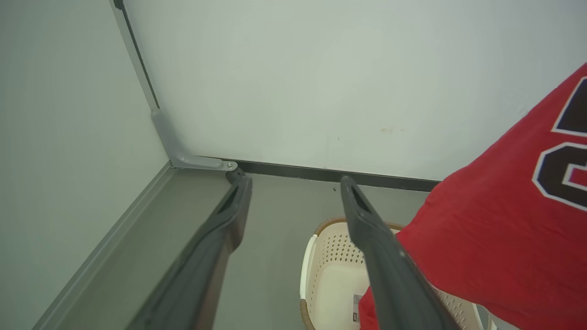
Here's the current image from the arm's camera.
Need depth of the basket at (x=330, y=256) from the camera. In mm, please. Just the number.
510
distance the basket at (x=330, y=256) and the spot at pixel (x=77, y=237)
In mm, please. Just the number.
526
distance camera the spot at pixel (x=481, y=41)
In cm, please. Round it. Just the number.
44
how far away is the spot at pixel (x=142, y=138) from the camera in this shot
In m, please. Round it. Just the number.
0.56
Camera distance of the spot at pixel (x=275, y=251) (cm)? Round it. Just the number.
55
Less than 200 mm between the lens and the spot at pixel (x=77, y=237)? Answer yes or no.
no
